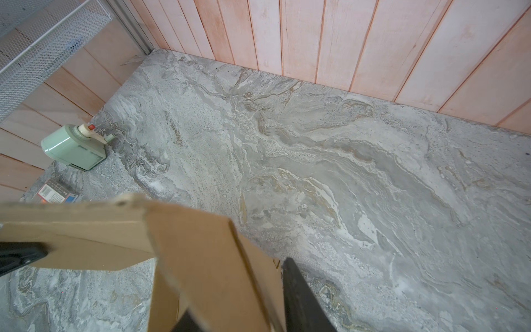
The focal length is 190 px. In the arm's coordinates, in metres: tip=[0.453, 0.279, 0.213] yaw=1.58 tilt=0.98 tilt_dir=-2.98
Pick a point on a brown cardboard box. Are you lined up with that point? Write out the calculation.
Brown cardboard box: pixel (213, 266)
Spot straight below the gripper: (282, 268)
Offset right in the picture ~ -0.004 m
Offset up in the picture ~ 0.001 m
Picture right, in the arm's axes = (cos(yaw), sin(yaw)) = (cos(1.58), sin(1.58)) = (-0.009, 1.000)
Picture up, in the arm's axes = (-sin(yaw), cos(yaw)) = (-1.000, -0.009)
Move = offset right * picture right + offset up * picture up = -0.004 * (-0.009, 1.000) + 0.001 * (-1.000, -0.009) = (-0.001, -0.004) m
Goal = tip + move = (0.453, 0.279) + (-0.001, -0.004) = (0.452, 0.275) m
Length of the move = sqrt((-0.001)**2 + (-0.004)**2) = 0.004 m
Lined up (within 0.02 m)? 0.004 < 0.02, so yes
